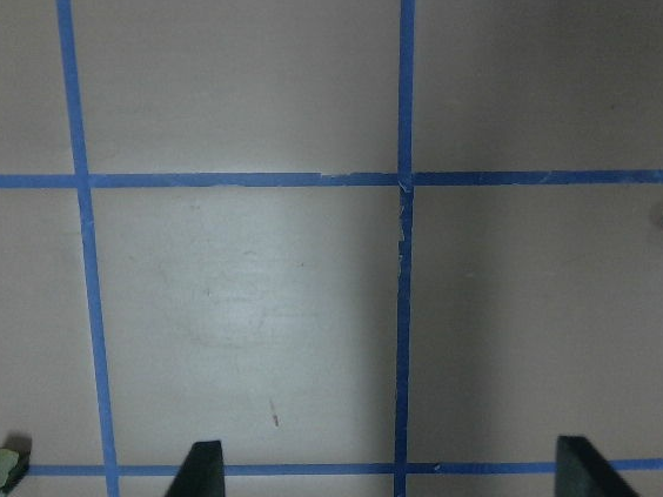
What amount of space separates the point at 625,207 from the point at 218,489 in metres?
0.376

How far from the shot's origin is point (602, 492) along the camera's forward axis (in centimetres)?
11.6

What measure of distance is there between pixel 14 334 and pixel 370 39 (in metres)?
0.355

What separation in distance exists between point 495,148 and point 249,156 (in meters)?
0.180

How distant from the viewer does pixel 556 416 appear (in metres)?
0.442

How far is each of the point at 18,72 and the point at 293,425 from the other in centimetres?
33.7

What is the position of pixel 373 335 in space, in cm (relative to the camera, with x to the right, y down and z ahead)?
(3.3, 6.9, 43.0)

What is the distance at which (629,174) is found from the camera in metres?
0.399

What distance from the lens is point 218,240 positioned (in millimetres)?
417

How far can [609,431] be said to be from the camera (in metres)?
0.443

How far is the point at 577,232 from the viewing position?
41.0 cm

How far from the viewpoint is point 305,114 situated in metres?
0.396

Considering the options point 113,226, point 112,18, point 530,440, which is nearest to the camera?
point 112,18

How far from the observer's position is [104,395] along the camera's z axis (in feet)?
1.460

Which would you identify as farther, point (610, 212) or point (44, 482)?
point (44, 482)

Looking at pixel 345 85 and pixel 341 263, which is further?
pixel 341 263

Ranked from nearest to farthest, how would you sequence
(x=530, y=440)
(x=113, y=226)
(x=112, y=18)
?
(x=112, y=18), (x=113, y=226), (x=530, y=440)

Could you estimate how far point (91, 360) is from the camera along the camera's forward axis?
1.439 feet

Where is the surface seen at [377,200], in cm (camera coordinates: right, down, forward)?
(3.5, -3.6, 40.8)

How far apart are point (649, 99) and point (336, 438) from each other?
35.3 cm

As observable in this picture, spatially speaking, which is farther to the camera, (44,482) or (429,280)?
(44,482)

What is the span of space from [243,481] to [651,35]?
0.464m

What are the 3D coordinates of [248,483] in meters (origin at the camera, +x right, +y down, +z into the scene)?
(-0.070, 0.198, 0.459)
